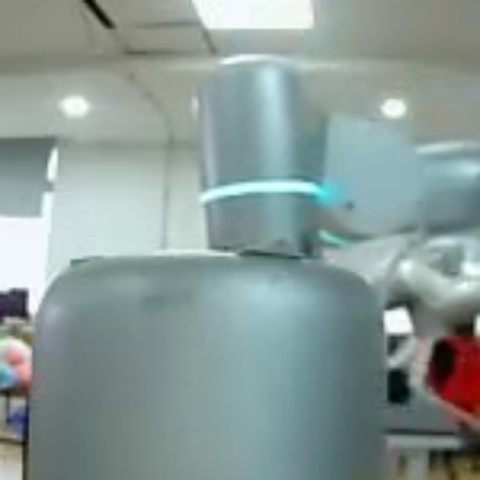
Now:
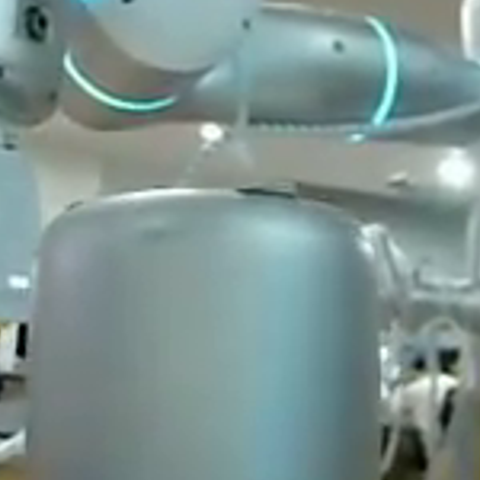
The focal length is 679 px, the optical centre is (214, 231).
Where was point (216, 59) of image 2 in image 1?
[404, 226]
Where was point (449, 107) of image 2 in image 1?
out of view
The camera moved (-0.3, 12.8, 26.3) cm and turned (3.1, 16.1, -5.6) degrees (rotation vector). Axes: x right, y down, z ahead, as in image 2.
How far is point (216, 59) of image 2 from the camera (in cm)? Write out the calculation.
Match in image 1: (404, 226)
Lens distortion: too large to triangulate
Depth by eye ~ 35.1 cm
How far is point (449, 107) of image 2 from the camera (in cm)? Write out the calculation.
Match in image 1: out of view, so can't triangulate
Depth by eye ~ 49.7 cm
